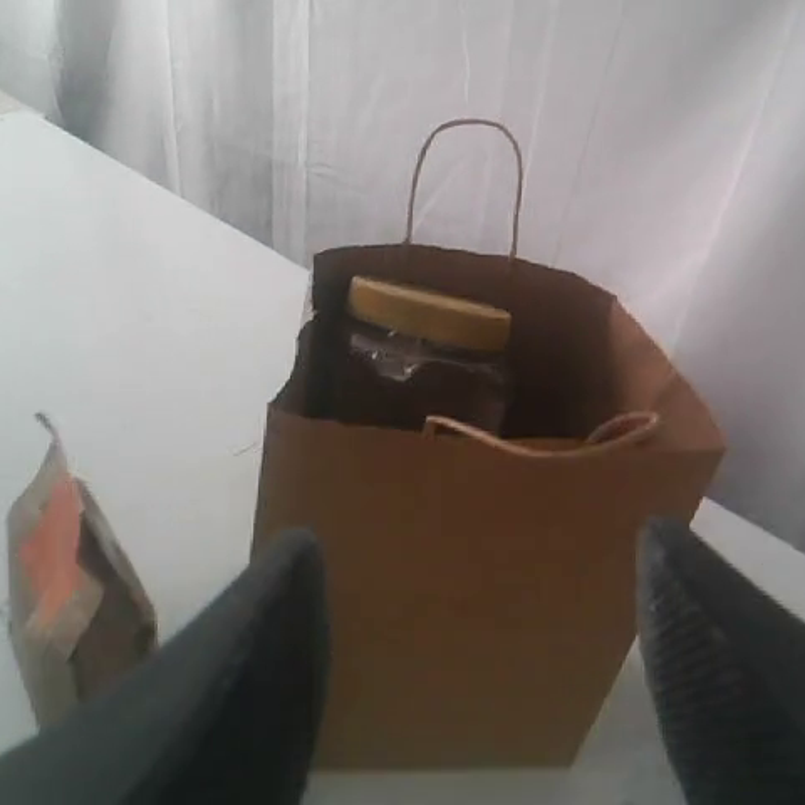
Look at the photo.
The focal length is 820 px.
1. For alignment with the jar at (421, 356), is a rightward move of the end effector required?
no
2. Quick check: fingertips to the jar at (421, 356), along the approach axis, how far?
0.31 m
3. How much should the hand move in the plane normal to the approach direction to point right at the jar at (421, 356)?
left by 0.02 m, down by 0.07 m
